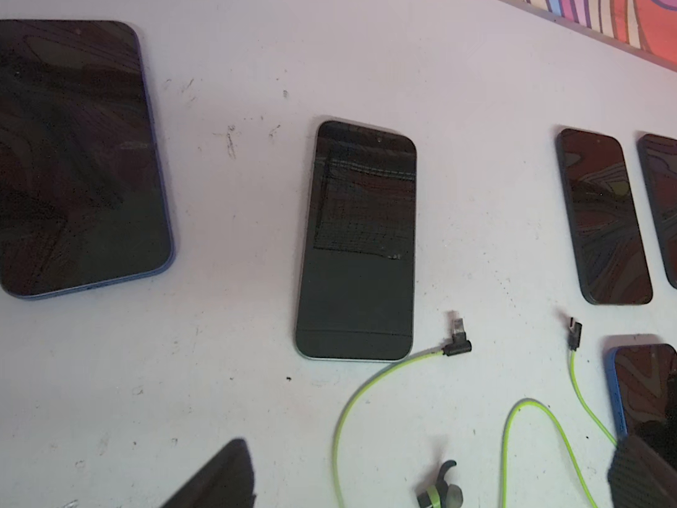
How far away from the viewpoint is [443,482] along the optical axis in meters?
0.235

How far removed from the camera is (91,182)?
25.1 cm

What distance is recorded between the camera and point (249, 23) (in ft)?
1.006

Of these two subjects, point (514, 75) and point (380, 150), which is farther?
point (514, 75)

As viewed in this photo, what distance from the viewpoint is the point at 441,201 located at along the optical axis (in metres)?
0.295

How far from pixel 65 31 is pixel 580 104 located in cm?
39.3

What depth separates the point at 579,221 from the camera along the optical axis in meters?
0.306

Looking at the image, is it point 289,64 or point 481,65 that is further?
point 481,65

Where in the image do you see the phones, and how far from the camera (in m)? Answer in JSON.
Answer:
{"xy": [70, 154], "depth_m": 0.253}

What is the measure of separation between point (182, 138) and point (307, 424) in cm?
17.4

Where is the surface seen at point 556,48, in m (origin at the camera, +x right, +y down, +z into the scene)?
(0.217, -0.193, 0.368)

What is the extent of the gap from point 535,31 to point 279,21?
0.806 feet

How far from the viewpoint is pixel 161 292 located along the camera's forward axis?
24.9 cm

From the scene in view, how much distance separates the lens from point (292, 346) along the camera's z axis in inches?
9.88

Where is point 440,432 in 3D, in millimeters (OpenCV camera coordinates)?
(64, 101, 250)

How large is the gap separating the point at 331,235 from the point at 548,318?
169 millimetres

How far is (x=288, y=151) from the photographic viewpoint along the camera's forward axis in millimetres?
285

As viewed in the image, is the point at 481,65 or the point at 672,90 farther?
the point at 672,90
